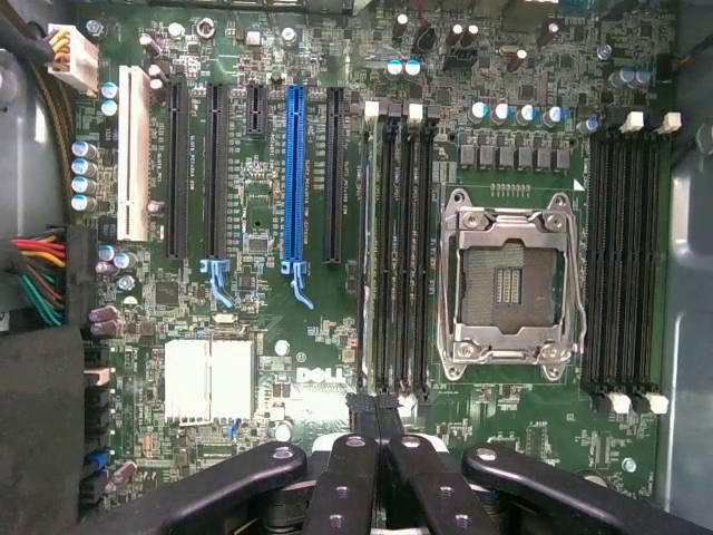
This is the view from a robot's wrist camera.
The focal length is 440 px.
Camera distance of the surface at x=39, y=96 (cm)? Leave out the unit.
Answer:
21.3
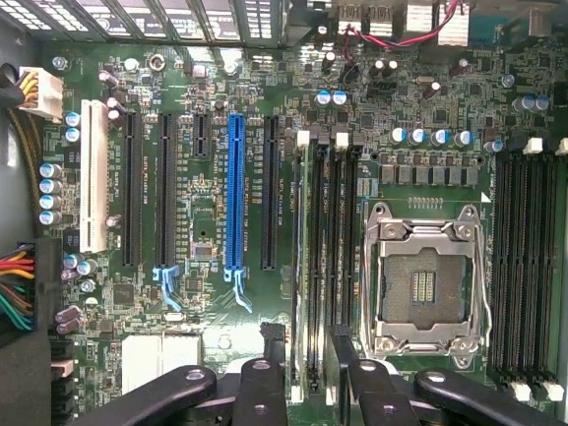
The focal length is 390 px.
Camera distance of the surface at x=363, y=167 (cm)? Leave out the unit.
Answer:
23.7
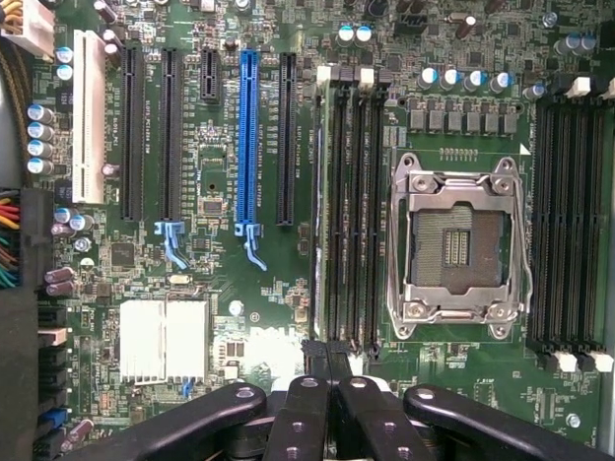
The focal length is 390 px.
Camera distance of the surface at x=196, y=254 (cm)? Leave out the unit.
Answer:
21.2
